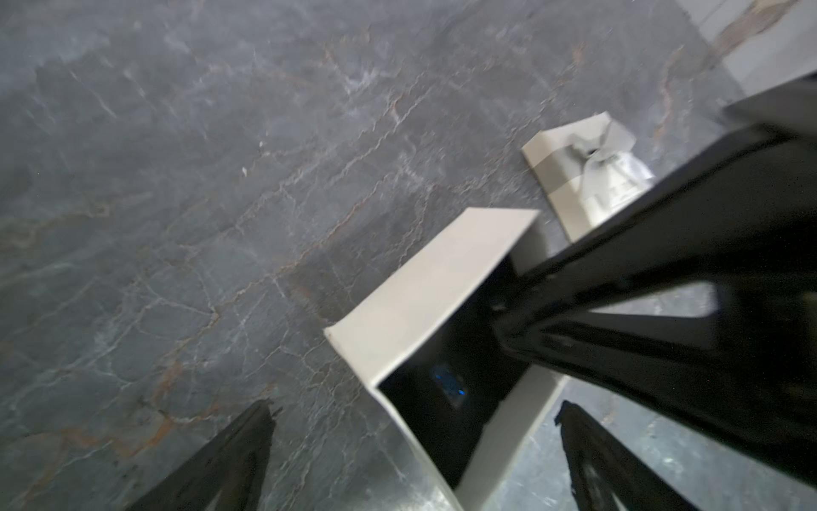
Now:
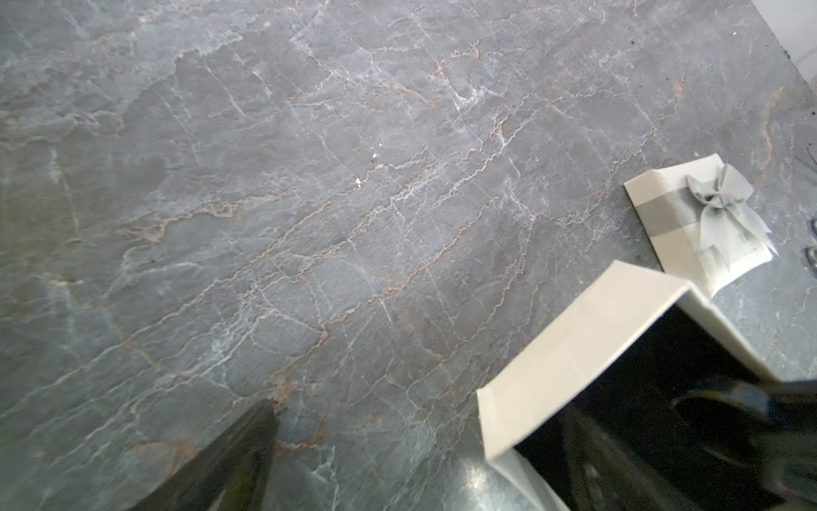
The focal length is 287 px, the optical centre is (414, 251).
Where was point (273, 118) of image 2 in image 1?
[149, 117]
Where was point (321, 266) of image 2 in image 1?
[209, 253]
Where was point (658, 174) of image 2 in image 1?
[544, 135]
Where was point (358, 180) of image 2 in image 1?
[244, 169]
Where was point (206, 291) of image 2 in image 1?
[85, 289]
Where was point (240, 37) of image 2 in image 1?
[108, 41]
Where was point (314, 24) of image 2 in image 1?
[190, 21]
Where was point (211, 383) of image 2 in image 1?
[96, 373]
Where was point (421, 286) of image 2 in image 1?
[314, 261]
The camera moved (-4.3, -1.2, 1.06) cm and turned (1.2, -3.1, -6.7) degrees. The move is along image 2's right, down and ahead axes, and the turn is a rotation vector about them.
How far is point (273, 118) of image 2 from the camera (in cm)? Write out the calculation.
In image 1: (149, 117)
Lens distortion: small
Without the rotation = (149, 117) rotated by (-1.2, 3.1, 6.7) degrees = (195, 103)
Disparity in x = 195 − 273 = -78 px
Pixels from centre = 195 − 414 = -219 px
Depth = (focal length × move right − pixels from centre × move ahead) ÷ disparity = (287 × (-4.3) − (-219) × 1.06) ÷ (-78) = (-1234.1 − (-232.14)) ÷ (-78) = -1001.96 ÷ (-78) = 12.8 cm
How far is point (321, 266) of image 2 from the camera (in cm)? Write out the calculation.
In image 1: (209, 253)
Lens distortion: small
Without the rotation = (209, 253) rotated by (-1.2, 3.1, 6.7) degrees = (232, 237)
Disparity in x = 232 − 321 = -89 px
Pixels from centre = 232 − 414 = -182 px
Depth = (focal length × move right − pixels from centre × move ahead) ÷ disparity = (287 × (-4.3) − (-182) × 1.06) ÷ (-89) = (-1234.1 − (-192.92)) ÷ (-89) = -1041.18 ÷ (-89) = 11.7 cm
